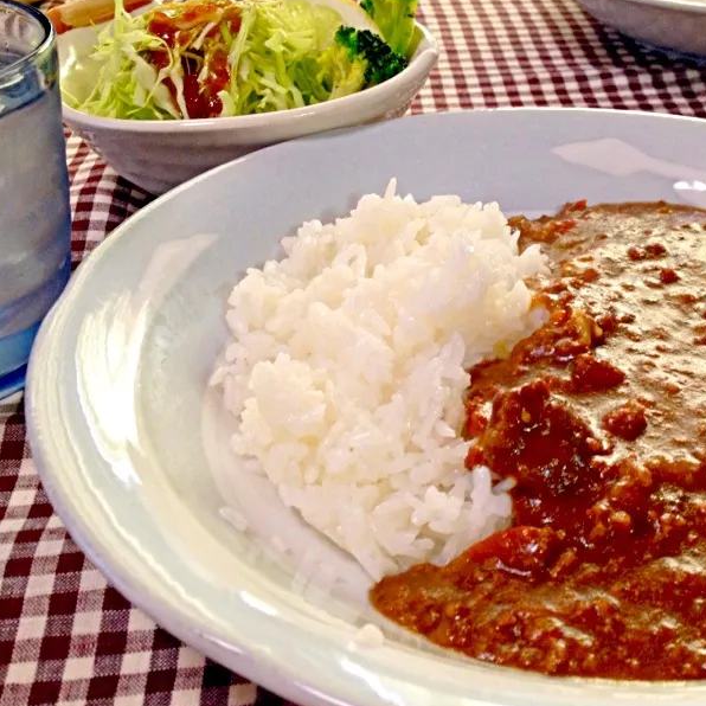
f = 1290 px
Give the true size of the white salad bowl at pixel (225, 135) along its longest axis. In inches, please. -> roughly 4.5 in
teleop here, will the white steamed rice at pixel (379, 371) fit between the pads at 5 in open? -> yes
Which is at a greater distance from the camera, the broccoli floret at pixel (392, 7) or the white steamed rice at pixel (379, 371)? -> the broccoli floret
